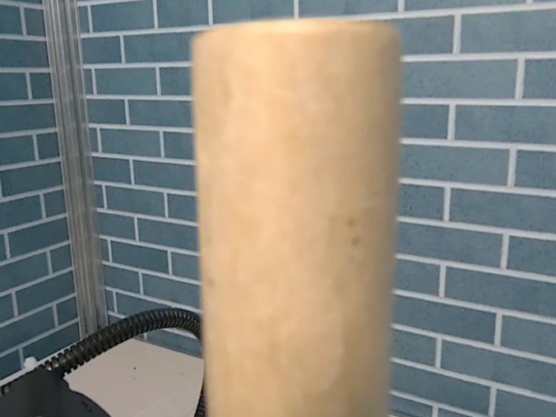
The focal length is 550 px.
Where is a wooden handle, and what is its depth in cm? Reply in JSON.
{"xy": [296, 85], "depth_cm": 5.3}
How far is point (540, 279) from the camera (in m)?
0.572
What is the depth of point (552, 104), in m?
0.535
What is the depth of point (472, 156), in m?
0.580
